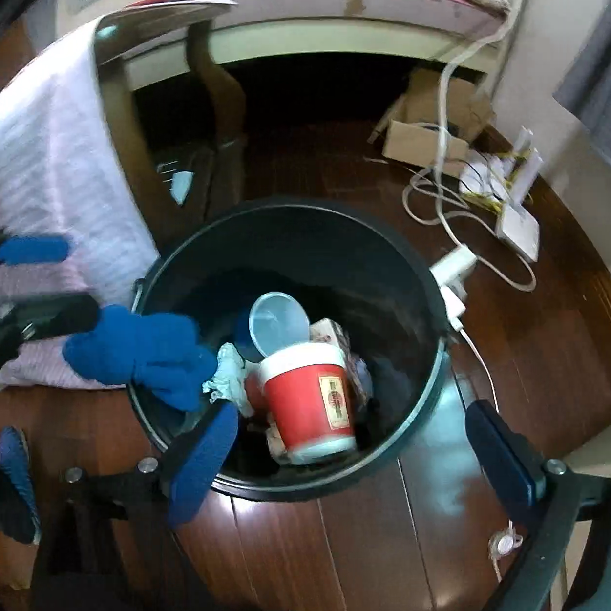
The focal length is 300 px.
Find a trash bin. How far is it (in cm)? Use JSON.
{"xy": [351, 271], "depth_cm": 30.0}
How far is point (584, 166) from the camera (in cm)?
48.2
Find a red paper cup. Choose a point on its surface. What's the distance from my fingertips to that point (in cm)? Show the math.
Where the fingertips would meet: pixel (353, 400), depth ≈ 12.9 cm
Red paper cup: pixel (302, 379), depth ≈ 20.2 cm
Ahead = object depth - fingertip depth = 20.2 - 12.9 = 7.3 cm
Right of the fingertips ≈ -3.4 cm
Down from the fingertips ≈ 0.6 cm
Straight-line distance = √(ahead² + right² + down²) = √(7.3² + (-3.4)² + 0.6²) = 8.1 cm
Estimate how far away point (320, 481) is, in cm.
14.9
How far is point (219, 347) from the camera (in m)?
0.333
